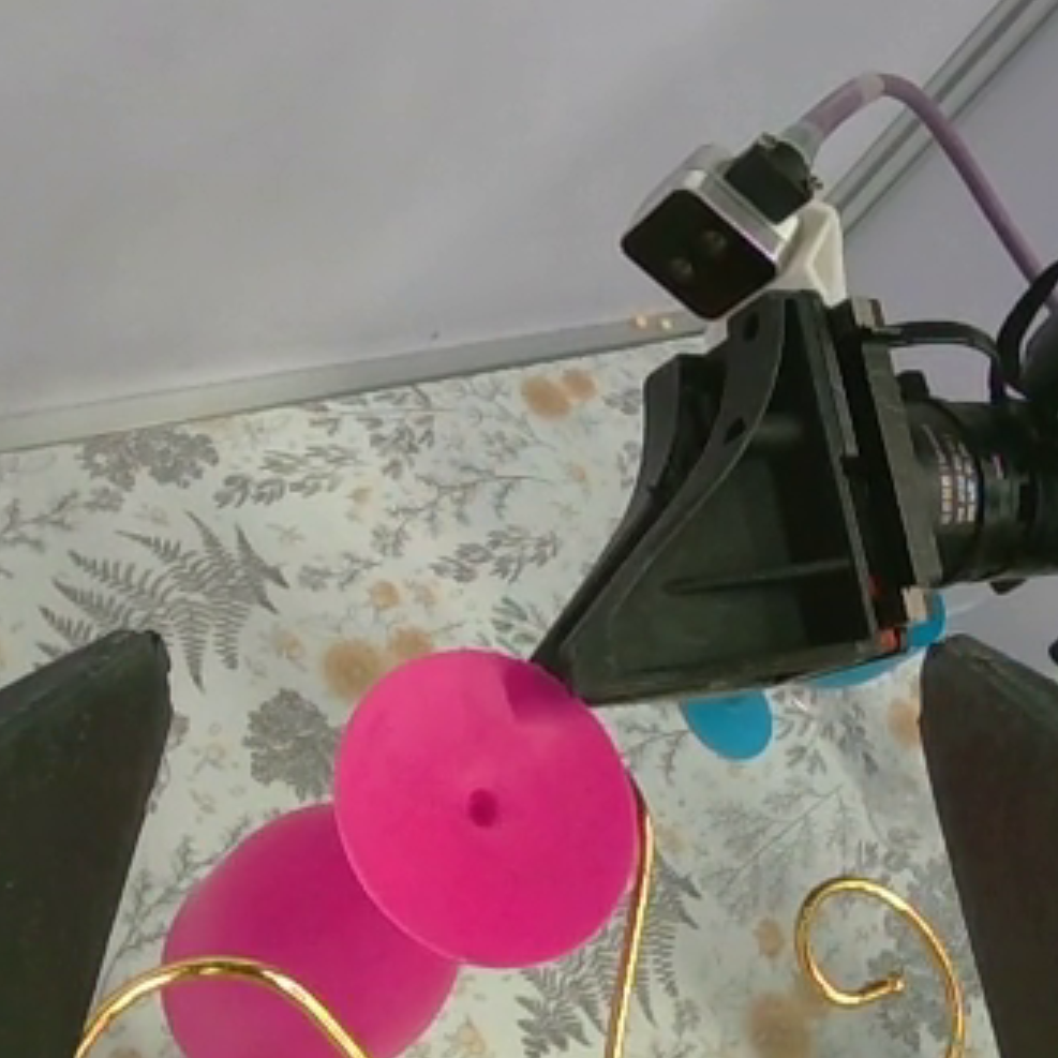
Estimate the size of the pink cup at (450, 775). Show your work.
Physical size: about 7.3 cm
Opposite edges: (370, 695), (600, 924)
Apparent size = sqrt((600 - 370)^2 + (924 - 695)^2) = 325 px
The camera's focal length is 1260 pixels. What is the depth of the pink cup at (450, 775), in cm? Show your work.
Distance = focal length * physical size / apparent size = 1260 * 7.3 / 325 = 28.3 cm
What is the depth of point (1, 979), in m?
0.107
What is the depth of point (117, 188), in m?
0.592
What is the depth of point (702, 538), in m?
0.321
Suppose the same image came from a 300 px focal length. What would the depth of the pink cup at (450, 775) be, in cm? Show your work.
Distance = focal length * physical size / apparent size = 300 * 7.3 / 325 = 6.7 cm
